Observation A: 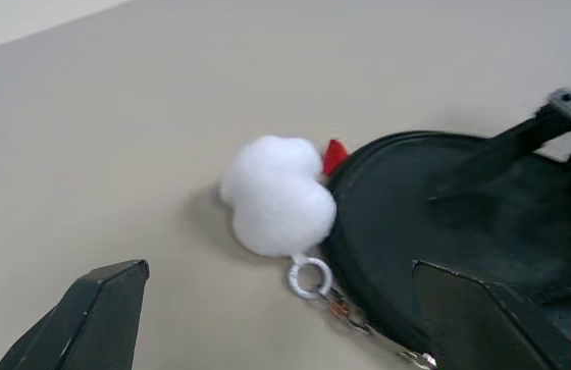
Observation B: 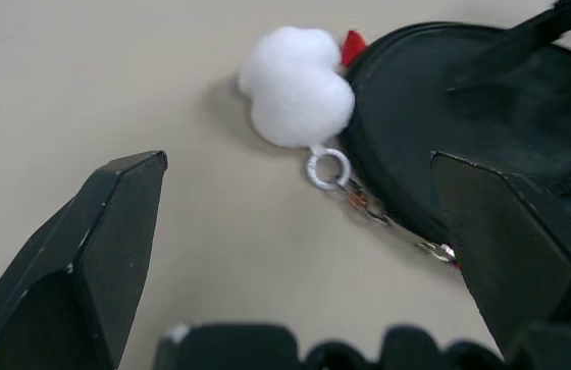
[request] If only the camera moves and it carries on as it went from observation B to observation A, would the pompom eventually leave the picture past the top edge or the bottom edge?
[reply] The bottom edge.
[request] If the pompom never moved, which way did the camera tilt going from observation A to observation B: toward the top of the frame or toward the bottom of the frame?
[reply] Toward the bottom of the frame.
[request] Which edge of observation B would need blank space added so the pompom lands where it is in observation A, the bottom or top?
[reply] Top.
